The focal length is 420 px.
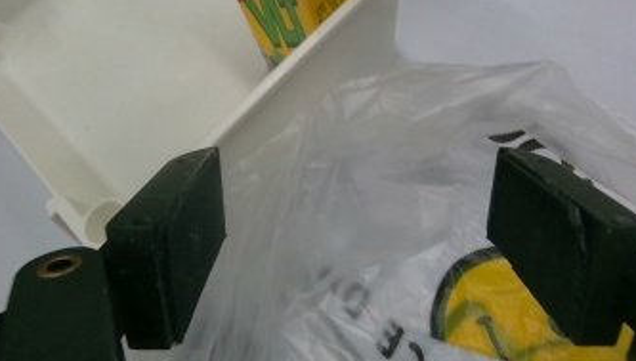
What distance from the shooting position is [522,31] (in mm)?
234

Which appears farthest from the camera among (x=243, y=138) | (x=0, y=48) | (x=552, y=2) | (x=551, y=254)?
(x=0, y=48)

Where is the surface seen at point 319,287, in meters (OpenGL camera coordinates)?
(0.001, -0.051, -0.200)

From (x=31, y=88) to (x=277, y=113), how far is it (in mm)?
234

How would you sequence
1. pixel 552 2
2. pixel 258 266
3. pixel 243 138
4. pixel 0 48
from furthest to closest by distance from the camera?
1. pixel 0 48
2. pixel 552 2
3. pixel 258 266
4. pixel 243 138

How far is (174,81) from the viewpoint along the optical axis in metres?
0.275

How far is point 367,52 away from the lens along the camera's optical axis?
198 millimetres

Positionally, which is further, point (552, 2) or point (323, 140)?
point (552, 2)

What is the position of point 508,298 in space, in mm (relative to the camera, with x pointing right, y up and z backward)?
(84, -52, -181)

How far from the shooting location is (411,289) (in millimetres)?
192

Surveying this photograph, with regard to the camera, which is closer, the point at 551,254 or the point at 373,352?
the point at 551,254

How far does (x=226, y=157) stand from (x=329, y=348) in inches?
3.90

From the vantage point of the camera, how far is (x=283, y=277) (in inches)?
7.53

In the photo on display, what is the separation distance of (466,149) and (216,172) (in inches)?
5.87

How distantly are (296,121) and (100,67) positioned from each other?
19.9cm

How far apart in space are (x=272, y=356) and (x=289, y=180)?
3.26 inches

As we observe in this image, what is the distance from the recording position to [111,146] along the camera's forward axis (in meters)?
0.266

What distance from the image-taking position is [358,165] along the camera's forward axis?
0.679 ft

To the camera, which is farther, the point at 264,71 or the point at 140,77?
the point at 140,77

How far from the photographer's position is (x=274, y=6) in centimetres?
18.5

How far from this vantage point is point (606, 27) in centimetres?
22.2

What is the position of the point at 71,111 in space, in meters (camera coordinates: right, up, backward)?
(-0.166, 0.047, -0.284)
